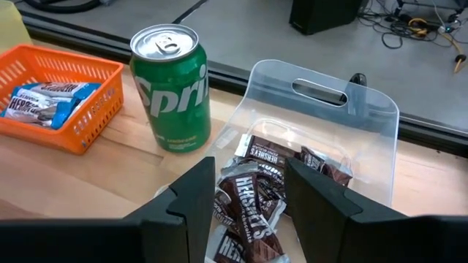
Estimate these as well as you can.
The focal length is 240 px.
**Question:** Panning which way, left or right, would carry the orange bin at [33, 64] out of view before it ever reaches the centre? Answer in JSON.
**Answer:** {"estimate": "right"}

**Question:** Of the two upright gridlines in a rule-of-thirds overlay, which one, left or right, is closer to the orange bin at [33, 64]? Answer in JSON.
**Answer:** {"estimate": "left"}

